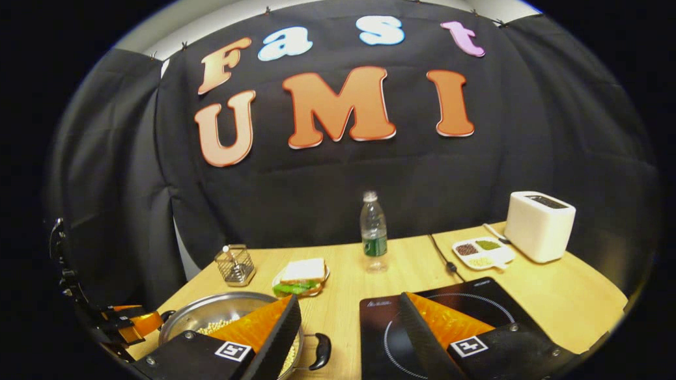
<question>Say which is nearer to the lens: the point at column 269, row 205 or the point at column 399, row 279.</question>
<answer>The point at column 399, row 279 is in front.</answer>
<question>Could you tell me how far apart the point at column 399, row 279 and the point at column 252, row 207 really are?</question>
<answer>I'd say 58.8 centimeters.</answer>
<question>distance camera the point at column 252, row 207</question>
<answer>It's about 74.2 centimeters away.</answer>
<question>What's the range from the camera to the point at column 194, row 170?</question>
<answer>It's 74.8 centimeters away.</answer>
